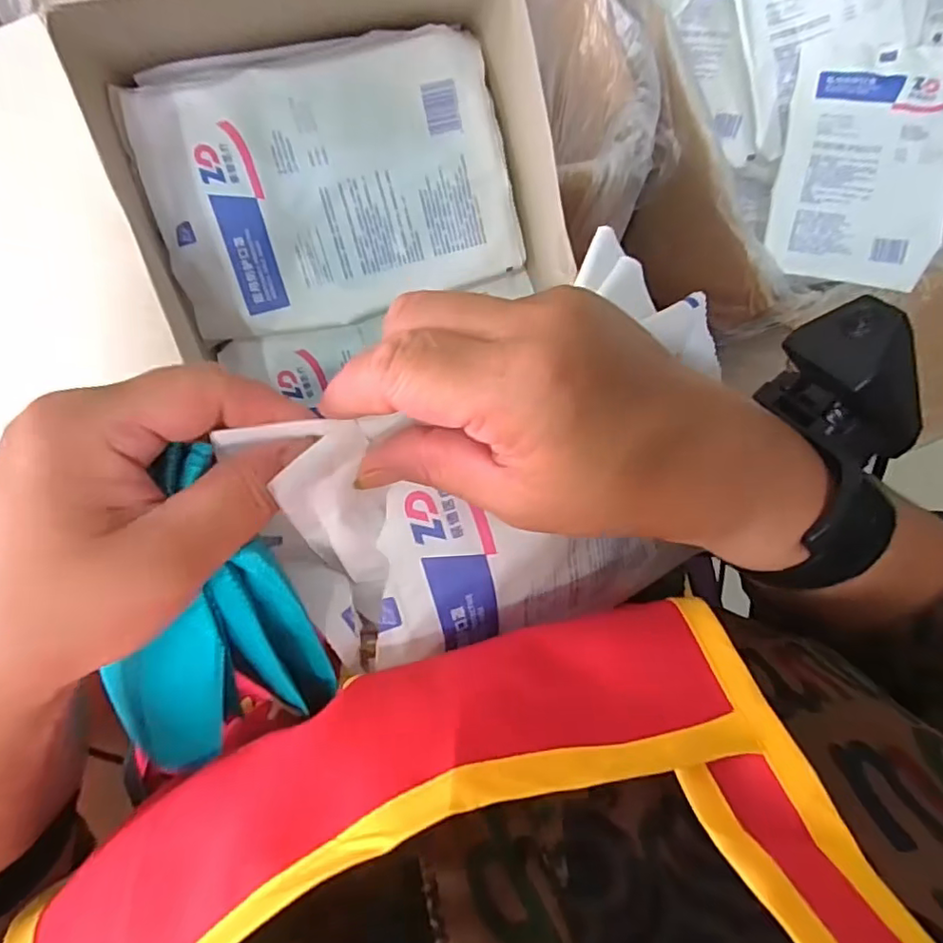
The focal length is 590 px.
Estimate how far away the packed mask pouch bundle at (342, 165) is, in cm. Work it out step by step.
Edges: (150, 212), (502, 136)
Real size ~ 20.9 cm
Apparent size = sqrt((502 - 150)**2 + (212 - 136)**2) = 360 px
Distance = focal length * real size / apparent size = 590 * 20.9 / 360 = 34.3 cm
